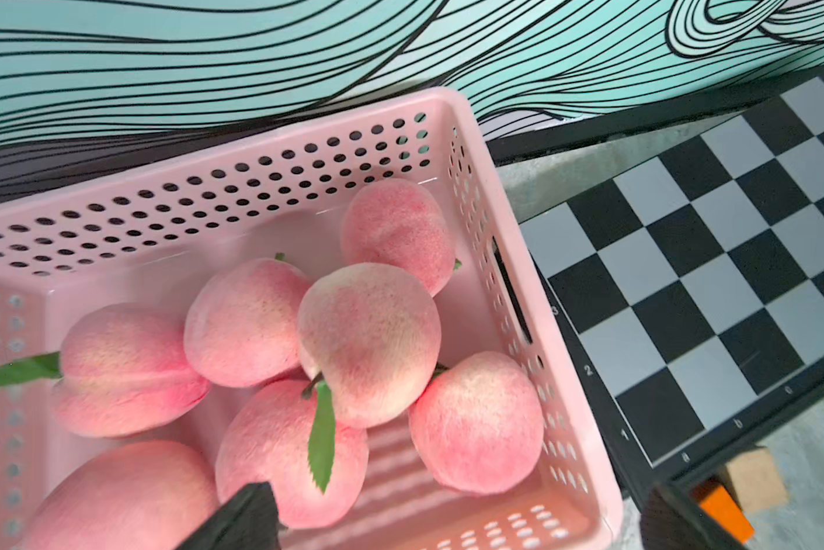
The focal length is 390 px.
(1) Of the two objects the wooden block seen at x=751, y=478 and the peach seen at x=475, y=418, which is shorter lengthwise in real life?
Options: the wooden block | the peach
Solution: the wooden block
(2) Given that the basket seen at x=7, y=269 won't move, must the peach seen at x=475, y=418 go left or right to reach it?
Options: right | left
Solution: left
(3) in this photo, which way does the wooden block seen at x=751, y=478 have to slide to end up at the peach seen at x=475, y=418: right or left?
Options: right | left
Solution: left
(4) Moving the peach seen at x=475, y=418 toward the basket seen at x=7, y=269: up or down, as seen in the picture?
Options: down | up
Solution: up
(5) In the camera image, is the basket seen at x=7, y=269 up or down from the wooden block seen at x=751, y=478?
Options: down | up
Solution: up
